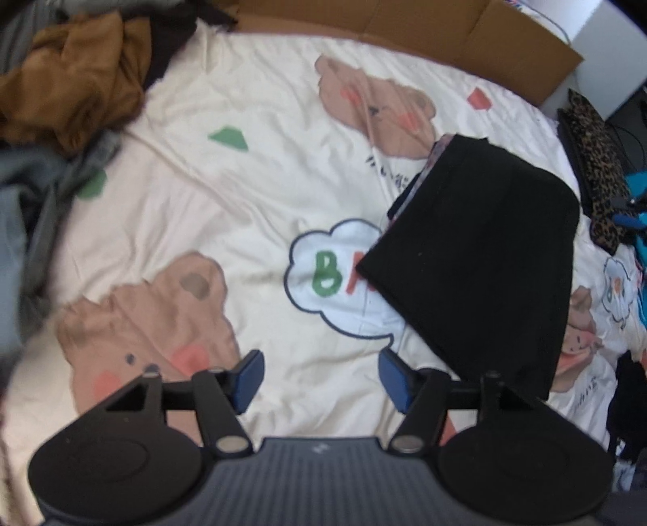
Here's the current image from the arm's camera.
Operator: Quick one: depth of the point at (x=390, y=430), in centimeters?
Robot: Approximately 24.5 cm
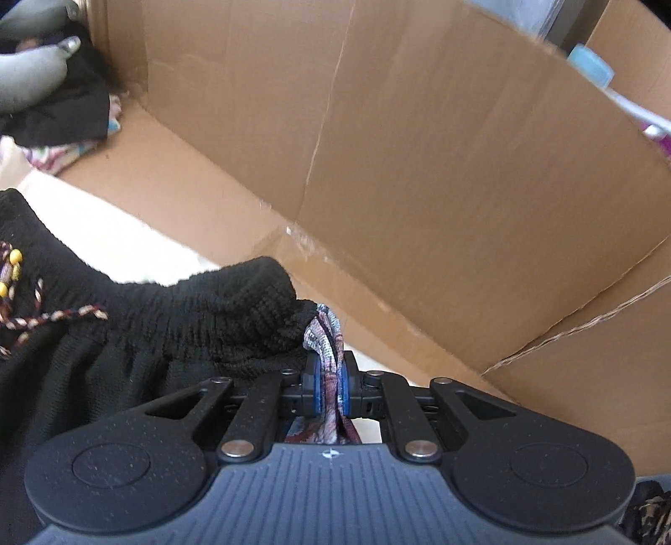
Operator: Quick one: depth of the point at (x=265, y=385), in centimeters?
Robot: Approximately 8.9 cm
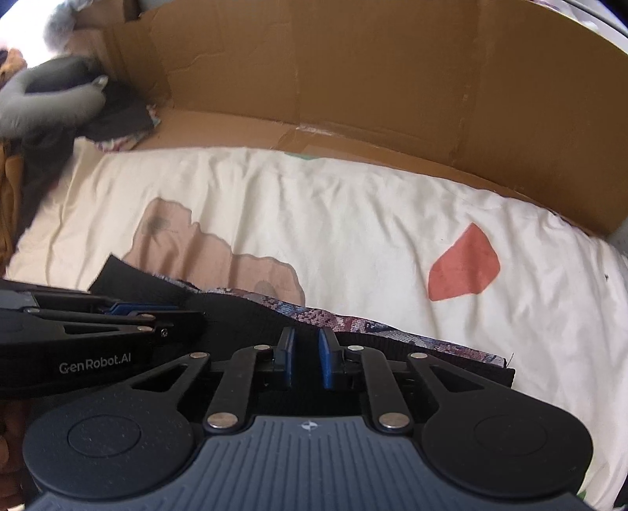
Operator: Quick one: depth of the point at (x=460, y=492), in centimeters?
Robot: Approximately 3.4 cm
